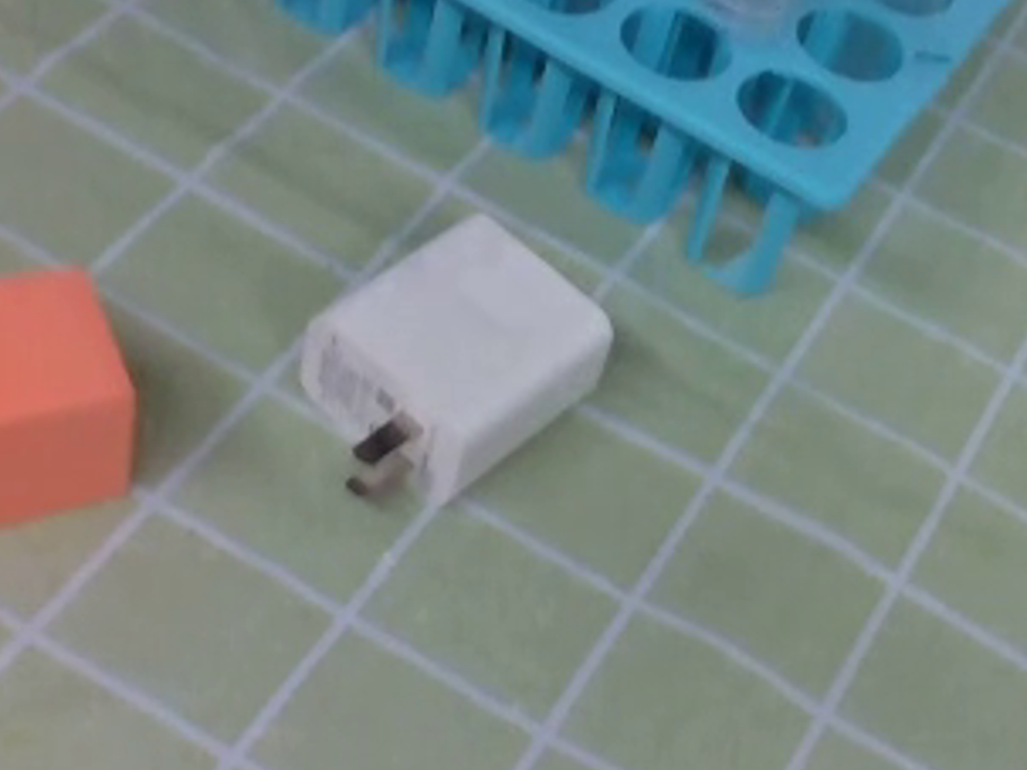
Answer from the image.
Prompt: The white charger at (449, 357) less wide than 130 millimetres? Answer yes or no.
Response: Yes.

